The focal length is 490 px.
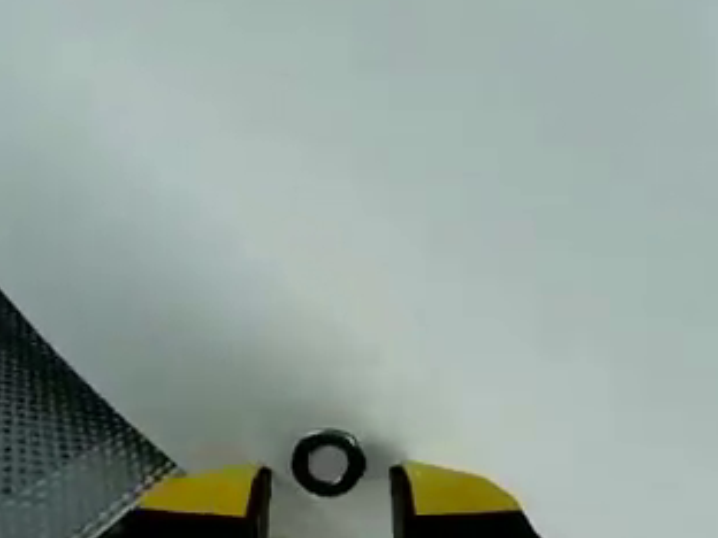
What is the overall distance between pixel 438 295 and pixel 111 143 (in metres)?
0.112

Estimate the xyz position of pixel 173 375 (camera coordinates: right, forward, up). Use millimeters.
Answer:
(-52, 129, -31)

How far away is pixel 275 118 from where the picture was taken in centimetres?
14.2

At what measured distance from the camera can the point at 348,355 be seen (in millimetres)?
133

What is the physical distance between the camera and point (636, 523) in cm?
13.1

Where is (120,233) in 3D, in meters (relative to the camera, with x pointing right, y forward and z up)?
(-0.071, 0.133, 0.011)

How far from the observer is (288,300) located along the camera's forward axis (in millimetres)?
134

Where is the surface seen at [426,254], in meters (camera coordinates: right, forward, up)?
(0.020, 0.139, 0.004)

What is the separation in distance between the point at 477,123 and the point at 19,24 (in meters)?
0.180

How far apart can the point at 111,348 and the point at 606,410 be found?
0.153 meters

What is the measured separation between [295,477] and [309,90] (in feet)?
0.378

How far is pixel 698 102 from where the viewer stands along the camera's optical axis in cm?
15.7

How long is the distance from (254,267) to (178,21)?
9.2cm

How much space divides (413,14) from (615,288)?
11.3cm

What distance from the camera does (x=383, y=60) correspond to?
0.483ft

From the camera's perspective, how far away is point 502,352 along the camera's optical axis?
5.37 inches

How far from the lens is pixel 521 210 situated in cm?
14.3

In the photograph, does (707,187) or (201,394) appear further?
(707,187)

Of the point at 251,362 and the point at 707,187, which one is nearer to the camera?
the point at 251,362

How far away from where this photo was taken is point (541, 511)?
13.0 cm
